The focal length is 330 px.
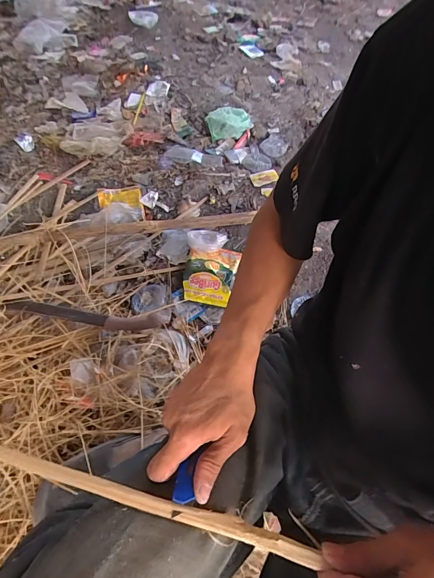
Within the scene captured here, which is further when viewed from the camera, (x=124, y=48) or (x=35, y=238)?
(x=124, y=48)

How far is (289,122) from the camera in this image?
1.24 meters

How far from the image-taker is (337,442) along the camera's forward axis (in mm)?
377

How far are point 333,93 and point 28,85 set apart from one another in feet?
3.98

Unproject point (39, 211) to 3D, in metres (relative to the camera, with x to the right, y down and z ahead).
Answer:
(-0.525, -0.228, 0.988)

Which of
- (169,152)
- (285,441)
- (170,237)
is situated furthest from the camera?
(169,152)

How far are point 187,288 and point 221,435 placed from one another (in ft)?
1.93

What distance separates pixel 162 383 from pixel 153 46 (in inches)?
58.59

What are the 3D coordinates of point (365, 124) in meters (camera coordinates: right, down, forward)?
(0.112, -0.124, 0.254)

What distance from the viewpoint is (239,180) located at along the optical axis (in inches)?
42.44

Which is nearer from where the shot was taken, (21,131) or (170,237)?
(170,237)

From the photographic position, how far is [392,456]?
0.35 metres

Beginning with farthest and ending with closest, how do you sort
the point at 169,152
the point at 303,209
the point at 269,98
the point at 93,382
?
the point at 269,98, the point at 169,152, the point at 93,382, the point at 303,209

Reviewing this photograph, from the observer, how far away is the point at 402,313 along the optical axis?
0.891 ft

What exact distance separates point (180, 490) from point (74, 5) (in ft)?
7.12

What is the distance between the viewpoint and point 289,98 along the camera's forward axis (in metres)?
1.31

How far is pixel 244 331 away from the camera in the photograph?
1.216 ft

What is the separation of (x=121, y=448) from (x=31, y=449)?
0.19m

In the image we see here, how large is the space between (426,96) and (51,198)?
3.405 ft

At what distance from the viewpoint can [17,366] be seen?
2.387 feet

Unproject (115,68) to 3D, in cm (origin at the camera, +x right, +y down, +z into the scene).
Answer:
(-40.1, -87.9, 133.1)

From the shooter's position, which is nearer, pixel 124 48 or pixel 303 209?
pixel 303 209

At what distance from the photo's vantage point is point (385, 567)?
0.827 feet
